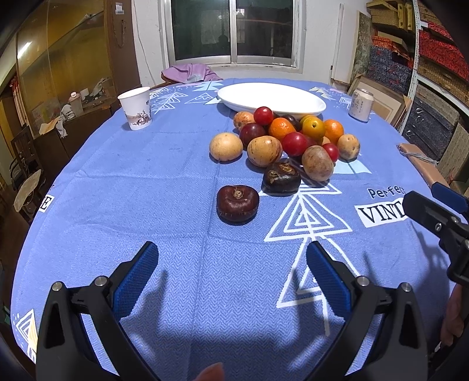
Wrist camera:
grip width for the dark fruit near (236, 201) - 0.040 m
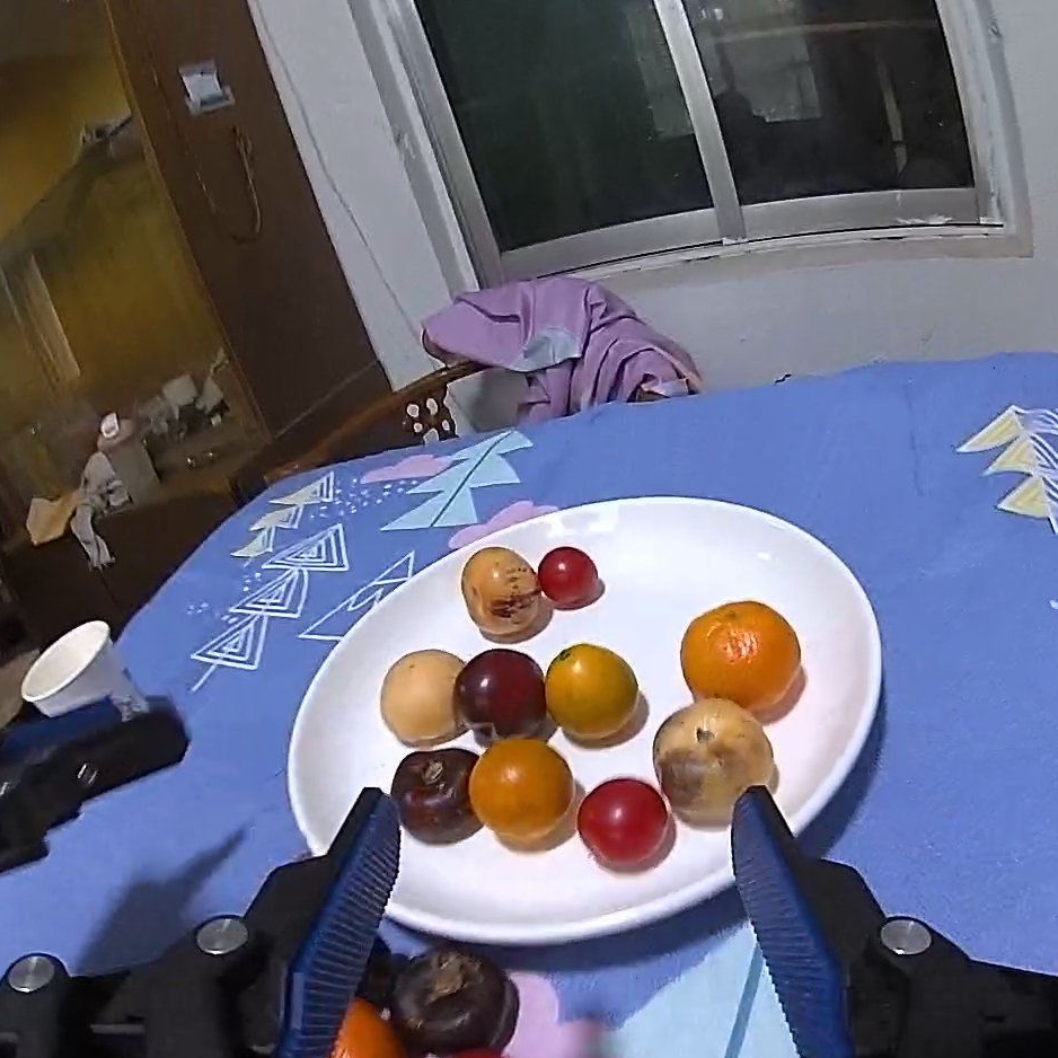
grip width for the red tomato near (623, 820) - 0.030 m
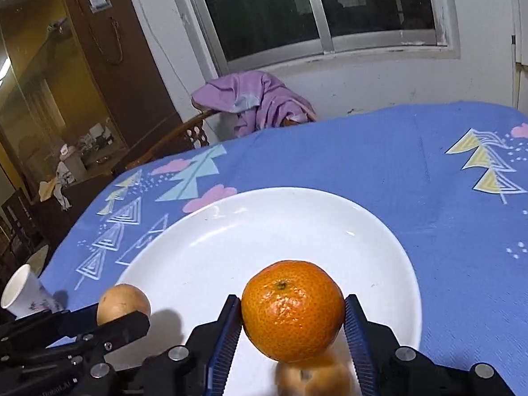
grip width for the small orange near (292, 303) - 0.044 m
